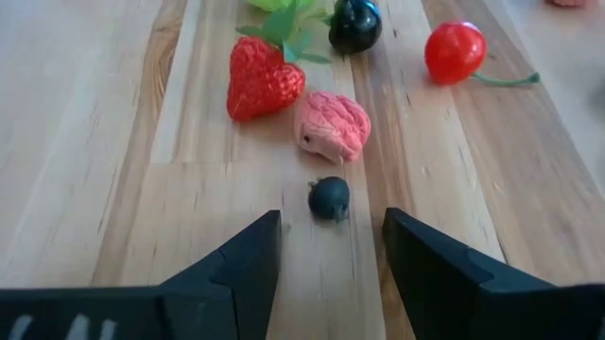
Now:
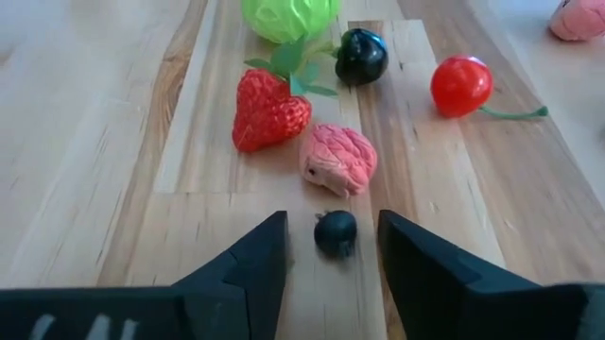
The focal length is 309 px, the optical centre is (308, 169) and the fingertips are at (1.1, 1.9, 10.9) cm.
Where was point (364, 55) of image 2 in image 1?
[358, 22]
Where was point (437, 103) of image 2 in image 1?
[430, 70]
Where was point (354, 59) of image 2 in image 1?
[347, 27]
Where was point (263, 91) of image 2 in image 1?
[256, 58]
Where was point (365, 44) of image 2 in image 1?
[359, 11]
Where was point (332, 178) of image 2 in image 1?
[326, 145]
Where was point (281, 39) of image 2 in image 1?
[272, 6]
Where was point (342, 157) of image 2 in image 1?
[336, 123]
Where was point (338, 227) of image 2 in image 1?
[333, 194]
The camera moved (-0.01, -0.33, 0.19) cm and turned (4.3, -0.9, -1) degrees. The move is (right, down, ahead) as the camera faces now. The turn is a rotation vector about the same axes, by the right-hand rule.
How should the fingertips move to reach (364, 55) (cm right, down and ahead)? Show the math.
Match in image 1: (358, 22)
Lens distortion: small
Corrected for the turn = (358, 22) rotated by (-4.3, 0.9, 1) degrees = (364, 50)
Parallax in y = 50 - 55 = -5 px, too small to triangulate
Estimated depth: about 13.9 cm
Right of the camera = (x - centre x) * depth / focal length = (364 - 308) * 13.9 / 309 = 2.5 cm
Down from the camera = (y - centre y) * depth / focal length = (55 - 169) * 13.9 / 309 = -5.1 cm
Offset = (right, down, depth) - fingertips = (2.5, -5.1, 13.9) - (1.1, 1.9, 10.9) = (1.4, -7.0, 3.0) cm
Between the fingers? no
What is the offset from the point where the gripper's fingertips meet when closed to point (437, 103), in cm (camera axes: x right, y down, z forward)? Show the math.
Match in image 1: (430, 70)
Lens distortion: small
Corrected for the turn = (430, 70) rotated by (-4.3, 0.9, 1) degrees = (435, 97)
Parallax in y = 97 - 103 = -6 px, too small to triangulate
Estimated depth: about 13.5 cm
Right of the camera = (x - centre x) * depth / focal length = (437 - 308) * 13.5 / 309 = 5.6 cm
Down from the camera = (y - centre y) * depth / focal length = (103 - 169) * 13.5 / 309 = -2.9 cm
Offset = (right, down, depth) - fingertips = (5.6, -2.9, 13.5) - (1.1, 1.9, 10.9) = (4.5, -4.8, 2.6) cm
Between the fingers? no
